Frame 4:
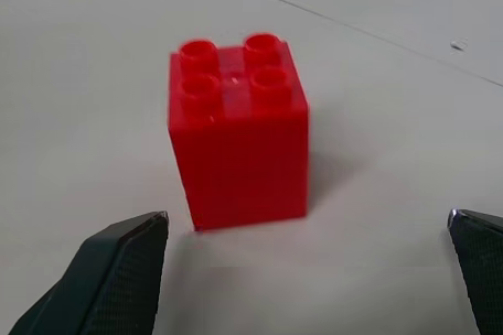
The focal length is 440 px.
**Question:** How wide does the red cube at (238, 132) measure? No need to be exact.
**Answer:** 1 inch

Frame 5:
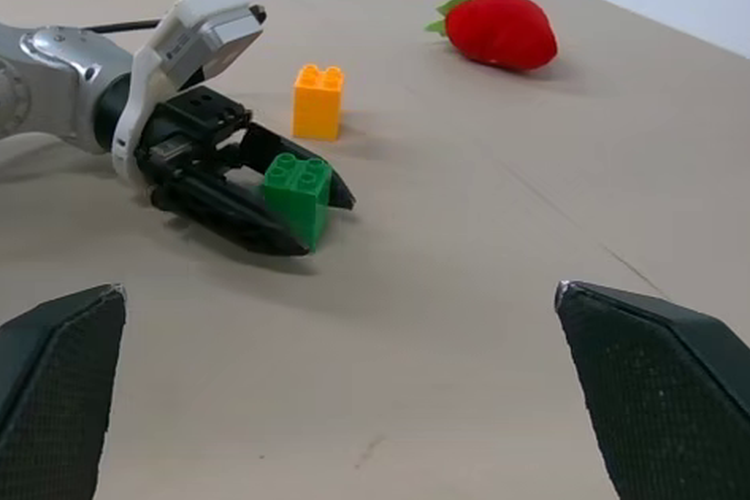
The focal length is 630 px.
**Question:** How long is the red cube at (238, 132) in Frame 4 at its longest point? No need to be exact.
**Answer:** 2 inches

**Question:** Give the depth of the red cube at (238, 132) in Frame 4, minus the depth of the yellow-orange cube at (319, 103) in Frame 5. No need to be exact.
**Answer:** -12 inches

